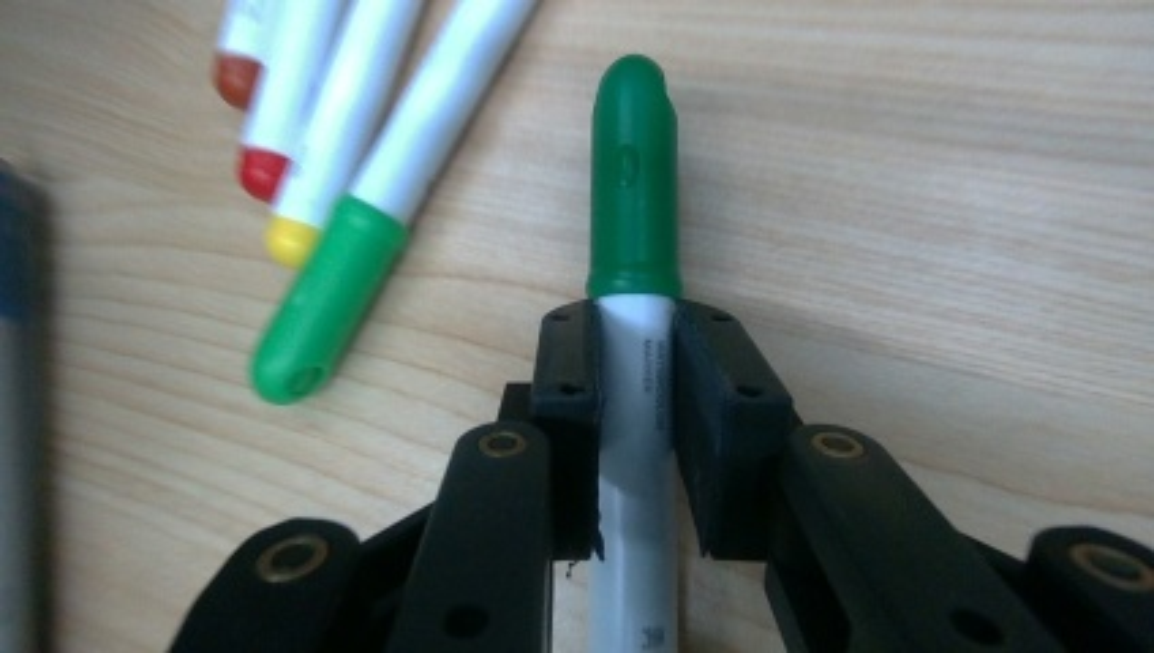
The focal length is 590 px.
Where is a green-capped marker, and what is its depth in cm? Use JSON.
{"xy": [632, 175], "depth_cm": 9.6}
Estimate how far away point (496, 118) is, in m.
0.14
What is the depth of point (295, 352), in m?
0.13
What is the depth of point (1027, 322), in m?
0.11
